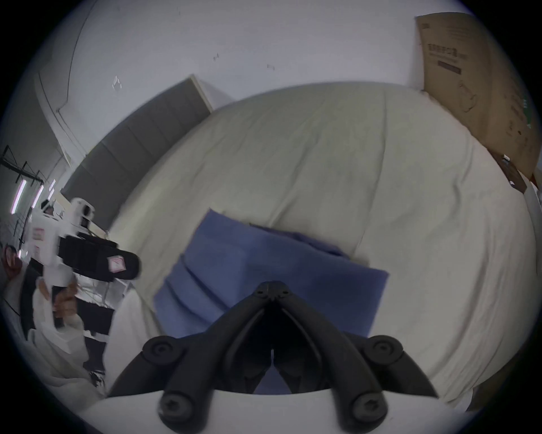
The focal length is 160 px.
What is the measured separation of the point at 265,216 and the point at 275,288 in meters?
0.146

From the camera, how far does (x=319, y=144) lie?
29.8 centimetres

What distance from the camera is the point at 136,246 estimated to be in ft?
1.033

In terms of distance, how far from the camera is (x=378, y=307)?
121 mm

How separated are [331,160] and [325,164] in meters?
0.015

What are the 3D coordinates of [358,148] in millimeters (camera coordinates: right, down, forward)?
(168, -131, 258)

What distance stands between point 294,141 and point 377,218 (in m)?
0.246

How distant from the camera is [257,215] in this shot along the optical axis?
24.1 centimetres

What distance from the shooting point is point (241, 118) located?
0.580m

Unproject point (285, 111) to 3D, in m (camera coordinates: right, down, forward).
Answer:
(0.051, -0.364, 0.474)

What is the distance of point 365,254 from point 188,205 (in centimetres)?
33.6

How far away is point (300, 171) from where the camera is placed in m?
0.267

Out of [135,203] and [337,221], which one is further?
[135,203]

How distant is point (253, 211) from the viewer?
0.247 m

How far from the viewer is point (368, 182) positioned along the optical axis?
210 millimetres

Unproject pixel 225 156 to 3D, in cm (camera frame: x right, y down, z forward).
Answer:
(-12.0, -16.3, 39.8)

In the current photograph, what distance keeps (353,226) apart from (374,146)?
191 mm

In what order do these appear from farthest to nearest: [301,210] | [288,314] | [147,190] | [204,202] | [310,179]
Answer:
[147,190] > [204,202] > [310,179] > [301,210] > [288,314]

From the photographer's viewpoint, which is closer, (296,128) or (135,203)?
(296,128)

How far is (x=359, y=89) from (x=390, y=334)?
0.795m

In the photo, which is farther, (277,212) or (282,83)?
(282,83)

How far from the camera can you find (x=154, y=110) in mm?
648

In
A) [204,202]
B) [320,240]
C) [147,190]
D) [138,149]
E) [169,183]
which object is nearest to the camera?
[320,240]
